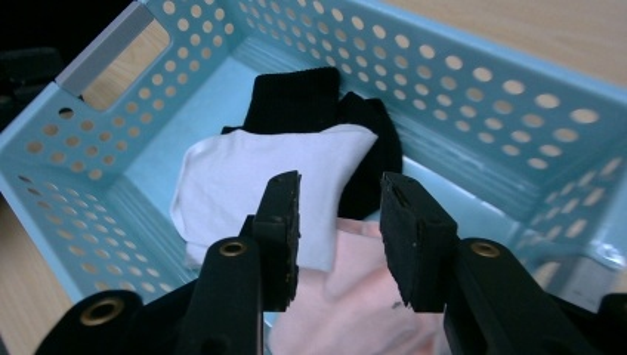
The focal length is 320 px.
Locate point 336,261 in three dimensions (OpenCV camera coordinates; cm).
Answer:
(1.3, 4.7, 17.9)

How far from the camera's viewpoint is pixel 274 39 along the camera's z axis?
268mm

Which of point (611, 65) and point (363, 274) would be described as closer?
point (363, 274)

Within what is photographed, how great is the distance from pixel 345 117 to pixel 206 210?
0.113m

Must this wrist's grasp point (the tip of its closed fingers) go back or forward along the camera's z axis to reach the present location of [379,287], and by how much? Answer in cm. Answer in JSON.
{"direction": "forward", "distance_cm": 6.4}

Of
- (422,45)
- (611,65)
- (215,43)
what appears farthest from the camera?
(215,43)

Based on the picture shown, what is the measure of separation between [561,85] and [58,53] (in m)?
0.382

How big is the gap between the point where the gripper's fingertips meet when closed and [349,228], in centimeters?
8.2

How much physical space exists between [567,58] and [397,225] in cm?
22.3

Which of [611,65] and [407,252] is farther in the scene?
[611,65]

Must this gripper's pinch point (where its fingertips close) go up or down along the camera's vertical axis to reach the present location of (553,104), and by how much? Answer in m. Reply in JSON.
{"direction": "up", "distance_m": 0.039}

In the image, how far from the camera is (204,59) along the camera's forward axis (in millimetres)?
276

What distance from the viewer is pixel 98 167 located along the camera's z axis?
254 millimetres

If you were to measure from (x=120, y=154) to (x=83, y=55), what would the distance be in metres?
0.079

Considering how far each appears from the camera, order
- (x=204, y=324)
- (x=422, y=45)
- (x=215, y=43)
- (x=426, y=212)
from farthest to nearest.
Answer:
1. (x=215, y=43)
2. (x=422, y=45)
3. (x=426, y=212)
4. (x=204, y=324)

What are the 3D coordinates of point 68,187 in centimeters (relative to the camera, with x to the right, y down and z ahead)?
(-18.1, 0.7, 23.7)

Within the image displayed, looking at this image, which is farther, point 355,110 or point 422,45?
point 355,110

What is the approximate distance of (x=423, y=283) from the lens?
0.074m

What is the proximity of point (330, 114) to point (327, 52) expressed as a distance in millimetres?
48

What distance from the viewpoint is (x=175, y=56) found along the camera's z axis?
0.256 meters

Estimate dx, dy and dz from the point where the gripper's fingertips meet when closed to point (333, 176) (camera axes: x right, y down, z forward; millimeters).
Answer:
(3, -7, 73)

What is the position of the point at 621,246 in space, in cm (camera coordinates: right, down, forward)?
(10.3, 2.3, 10.7)

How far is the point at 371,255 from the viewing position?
176 mm

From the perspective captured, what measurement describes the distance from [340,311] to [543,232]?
110 millimetres

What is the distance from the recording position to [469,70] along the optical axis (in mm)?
157

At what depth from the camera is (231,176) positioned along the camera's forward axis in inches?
8.37

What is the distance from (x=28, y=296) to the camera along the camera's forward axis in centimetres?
25.6
